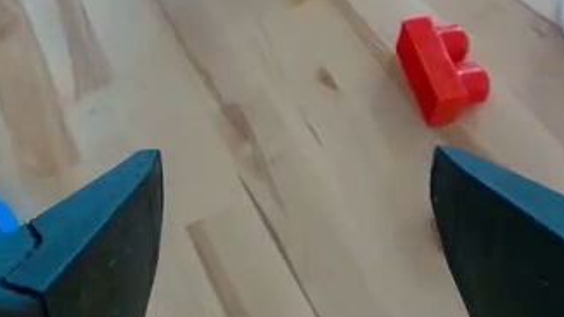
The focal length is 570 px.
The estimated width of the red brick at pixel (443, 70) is 1.8 in.
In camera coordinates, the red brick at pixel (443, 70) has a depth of 13.2 in.
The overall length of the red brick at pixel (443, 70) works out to 2.6 in.
